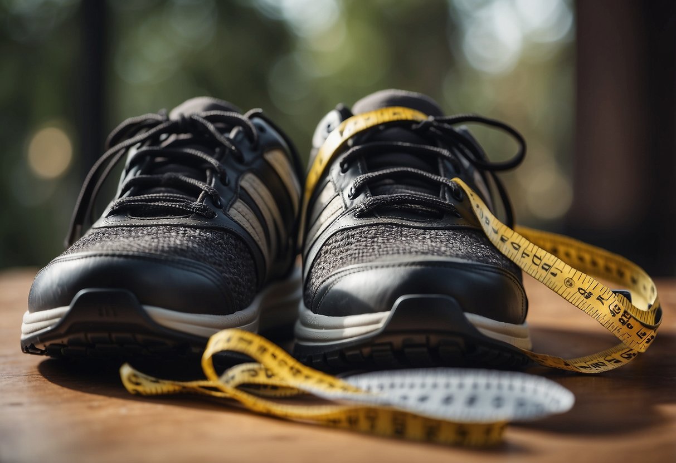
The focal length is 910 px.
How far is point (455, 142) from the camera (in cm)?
51.2
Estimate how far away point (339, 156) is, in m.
0.512
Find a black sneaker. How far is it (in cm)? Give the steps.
Location: (405, 247)
Opposite edges: (389, 89), (419, 365)
Apparent size = √((419 - 389)² + (365 - 89)²) = 278 px
Actual size ≈ 12.7 cm
Distance from the camera = focal length × actual size / apparent size = 910 × 12.7 / 278 = 41.6 cm
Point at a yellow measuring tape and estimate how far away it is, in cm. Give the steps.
Location: (437, 390)
Opposite edges: (132, 390), (656, 298)
Apparent size = √((656 - 132)² + (390 - 298)²) = 532 px
Actual size ≈ 21.9 cm
Distance from the camera = focal length × actual size / apparent size = 910 × 21.9 / 532 = 37.5 cm
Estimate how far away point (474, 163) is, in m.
0.508
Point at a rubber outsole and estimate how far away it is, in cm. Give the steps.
Location: (114, 333)
Opposite edges: (23, 339), (246, 357)
Apparent size = √((246 - 23)² + (357 - 339)²) = 224 px
Actual size ≈ 9.3 cm
Distance from the camera = focal length × actual size / apparent size = 910 × 9.3 / 224 = 37.8 cm
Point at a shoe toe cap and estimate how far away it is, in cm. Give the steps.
Location: (421, 279)
Opposite edges: (307, 295), (523, 289)
Apparent size = √((523 - 307)² + (295 - 289)²) = 216 px
Actual size ≈ 9.3 cm
Distance from the camera = focal length × actual size / apparent size = 910 × 9.3 / 216 = 39.2 cm
